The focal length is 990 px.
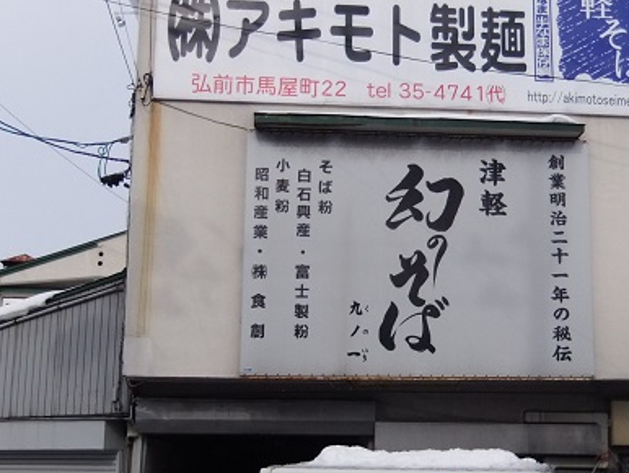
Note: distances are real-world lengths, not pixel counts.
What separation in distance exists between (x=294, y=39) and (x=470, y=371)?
5124 mm

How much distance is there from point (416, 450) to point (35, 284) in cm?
1498

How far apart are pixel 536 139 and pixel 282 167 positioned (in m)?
3.42

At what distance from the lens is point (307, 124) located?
13.2 m

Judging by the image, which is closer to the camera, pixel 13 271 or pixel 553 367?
pixel 553 367

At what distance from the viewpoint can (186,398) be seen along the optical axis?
13745 mm

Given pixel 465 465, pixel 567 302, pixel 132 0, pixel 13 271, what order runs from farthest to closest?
1. pixel 13 271
2. pixel 132 0
3. pixel 567 302
4. pixel 465 465

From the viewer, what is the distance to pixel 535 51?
13501 mm

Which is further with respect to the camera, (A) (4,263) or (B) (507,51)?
(A) (4,263)

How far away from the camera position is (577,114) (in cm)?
1326

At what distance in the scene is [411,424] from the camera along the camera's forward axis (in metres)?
13.2

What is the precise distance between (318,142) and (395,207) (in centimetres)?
135

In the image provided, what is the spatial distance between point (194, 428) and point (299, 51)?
532 cm

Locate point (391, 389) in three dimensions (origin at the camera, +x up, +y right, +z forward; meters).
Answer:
(-2.03, 1.03, 13.13)

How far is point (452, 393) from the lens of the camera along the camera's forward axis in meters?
13.2

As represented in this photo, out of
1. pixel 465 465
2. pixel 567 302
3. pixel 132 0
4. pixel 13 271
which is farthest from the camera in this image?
pixel 13 271

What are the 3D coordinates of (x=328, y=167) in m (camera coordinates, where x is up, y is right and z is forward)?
(0.92, 0.20, 13.25)

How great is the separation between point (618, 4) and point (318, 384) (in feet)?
22.0

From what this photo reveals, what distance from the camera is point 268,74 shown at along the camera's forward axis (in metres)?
13.7

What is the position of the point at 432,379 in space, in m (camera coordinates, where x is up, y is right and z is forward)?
(-1.83, 1.51, 12.55)

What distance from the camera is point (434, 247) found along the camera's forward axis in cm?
1296

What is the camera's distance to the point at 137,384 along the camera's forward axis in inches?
537

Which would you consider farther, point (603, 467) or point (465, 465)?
point (603, 467)
